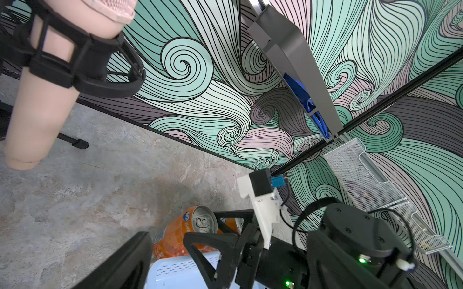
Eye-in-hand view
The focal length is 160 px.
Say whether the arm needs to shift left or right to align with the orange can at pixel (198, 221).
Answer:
left
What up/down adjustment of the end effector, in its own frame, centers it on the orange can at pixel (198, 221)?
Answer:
down: 0.128 m
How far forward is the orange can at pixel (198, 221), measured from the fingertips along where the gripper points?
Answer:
0.119 m
